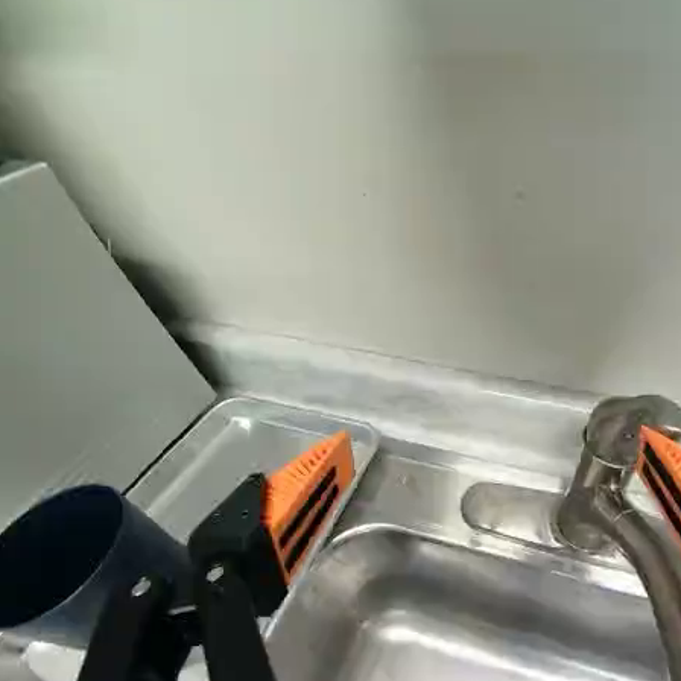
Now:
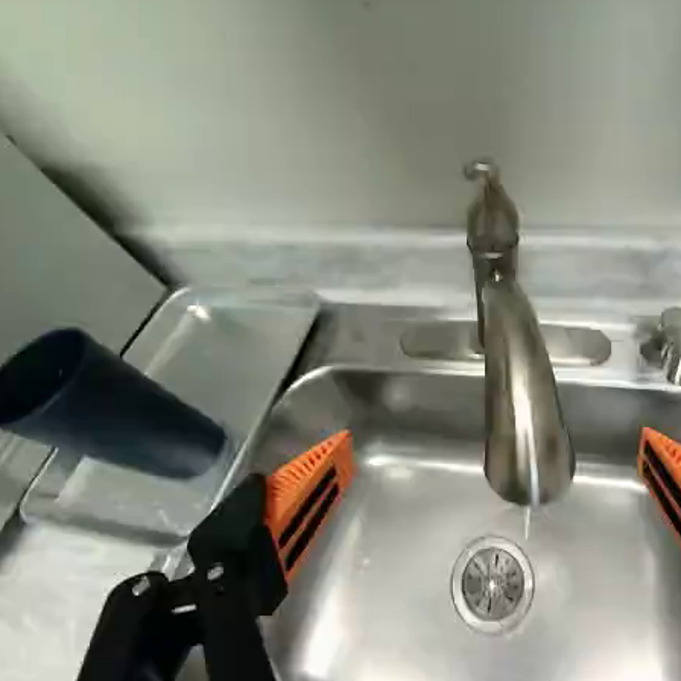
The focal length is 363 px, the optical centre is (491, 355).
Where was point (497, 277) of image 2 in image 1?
[612, 485]
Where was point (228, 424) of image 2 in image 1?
hidden
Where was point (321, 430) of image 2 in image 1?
[344, 594]
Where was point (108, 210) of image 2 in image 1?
[181, 306]
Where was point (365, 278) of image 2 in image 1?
[431, 419]
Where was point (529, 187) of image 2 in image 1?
[639, 367]
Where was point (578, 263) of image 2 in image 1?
hidden
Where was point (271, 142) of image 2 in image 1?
[375, 284]
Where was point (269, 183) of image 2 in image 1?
[359, 316]
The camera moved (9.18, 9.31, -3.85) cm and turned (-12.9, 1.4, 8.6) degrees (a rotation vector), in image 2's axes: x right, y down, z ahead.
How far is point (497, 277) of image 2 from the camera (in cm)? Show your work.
In image 1: (612, 485)
Lens distortion: small
Corrected for the turn = (612, 485) rotated by (12.9, -1.4, -8.6) degrees = (608, 380)
Shift in x = 608 - 497 = 111 px
Pixels from centre = 608 - 491 = 117 px
Depth = (focal length * move right - pixels from centre * move ahead) / shift = (363 * 9.18 - 117 * (-3.85)) / 111 = (3332.34 - (-450.45)) / 111 = 3782.79 / 111 = 34.1 cm
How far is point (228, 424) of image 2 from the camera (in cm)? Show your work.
In image 1: hidden, so can't triangulate
Depth by eye ≈ 42.7 cm
